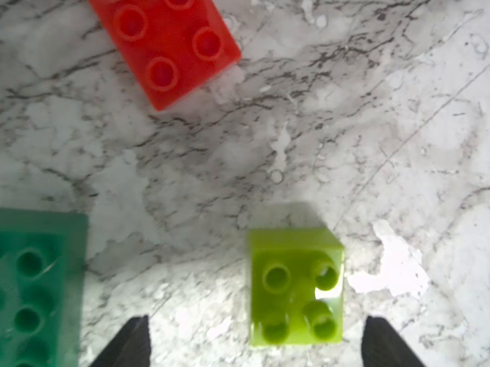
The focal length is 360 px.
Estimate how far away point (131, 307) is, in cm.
12.7
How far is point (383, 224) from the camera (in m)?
0.134
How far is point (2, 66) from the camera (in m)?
0.115
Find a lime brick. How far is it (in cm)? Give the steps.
Position in the image: (295, 257)
Opposite edges: (251, 287), (342, 285)
Apparent size = √((342 - 251)² + (287 - 285)²) = 91 px
Actual size ≈ 2.8 cm
Distance = focal length × actual size / apparent size = 360 × 2.8 / 91 = 11.1 cm
